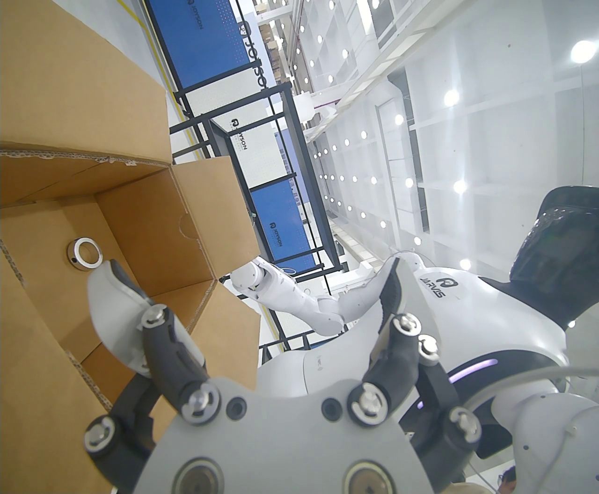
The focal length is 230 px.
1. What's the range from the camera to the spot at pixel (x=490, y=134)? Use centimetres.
364.2
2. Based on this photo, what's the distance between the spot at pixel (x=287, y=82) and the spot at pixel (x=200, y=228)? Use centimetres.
69.0
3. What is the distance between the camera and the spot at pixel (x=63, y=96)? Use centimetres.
17.1
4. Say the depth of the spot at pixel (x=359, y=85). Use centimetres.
528.6
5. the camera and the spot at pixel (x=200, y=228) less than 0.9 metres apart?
yes
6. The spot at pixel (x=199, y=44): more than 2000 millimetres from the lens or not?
yes
